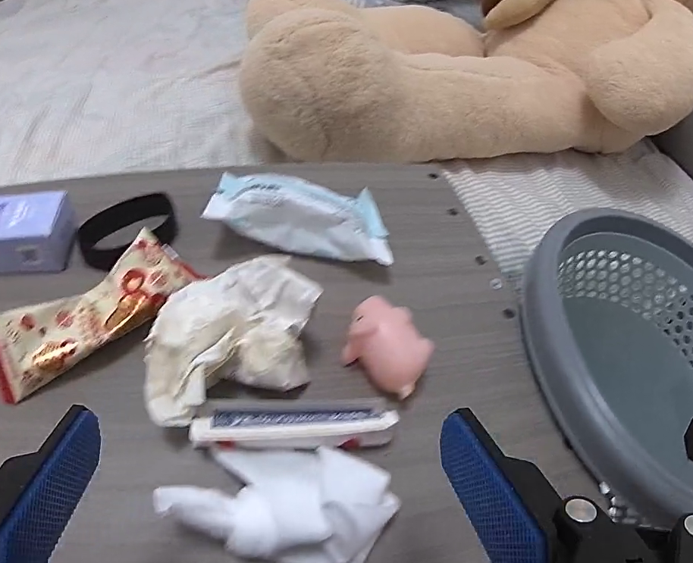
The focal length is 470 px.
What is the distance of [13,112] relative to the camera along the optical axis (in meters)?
0.55

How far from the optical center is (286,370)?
20.2 cm

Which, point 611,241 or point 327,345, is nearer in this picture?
point 327,345

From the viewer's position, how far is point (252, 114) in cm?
46.2

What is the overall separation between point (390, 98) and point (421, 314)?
26.8cm

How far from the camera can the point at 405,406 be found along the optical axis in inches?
8.89

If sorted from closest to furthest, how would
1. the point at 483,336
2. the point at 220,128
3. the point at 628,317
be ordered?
the point at 483,336
the point at 628,317
the point at 220,128

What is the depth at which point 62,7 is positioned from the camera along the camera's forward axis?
99.2 centimetres

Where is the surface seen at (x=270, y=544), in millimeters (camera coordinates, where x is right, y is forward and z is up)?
(-25, 149, -97)

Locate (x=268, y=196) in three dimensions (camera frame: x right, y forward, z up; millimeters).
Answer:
(-44, 261, 49)

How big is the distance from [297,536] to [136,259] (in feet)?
0.53

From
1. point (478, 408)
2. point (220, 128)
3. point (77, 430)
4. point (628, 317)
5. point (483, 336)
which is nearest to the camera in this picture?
point (77, 430)

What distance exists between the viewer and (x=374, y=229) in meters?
0.29

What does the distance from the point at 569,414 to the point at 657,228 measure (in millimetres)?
230

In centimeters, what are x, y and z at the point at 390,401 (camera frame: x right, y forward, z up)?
(2.3, 22.6, -6.0)

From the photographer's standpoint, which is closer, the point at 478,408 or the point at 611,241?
the point at 478,408

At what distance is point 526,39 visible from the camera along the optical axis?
681 millimetres

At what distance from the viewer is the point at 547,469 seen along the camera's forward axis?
0.695 feet

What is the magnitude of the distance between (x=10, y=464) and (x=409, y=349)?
0.570 feet

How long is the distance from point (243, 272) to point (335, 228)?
0.08 metres

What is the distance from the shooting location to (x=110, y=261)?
247mm

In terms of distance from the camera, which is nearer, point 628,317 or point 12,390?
point 12,390

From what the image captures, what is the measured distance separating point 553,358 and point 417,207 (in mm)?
155
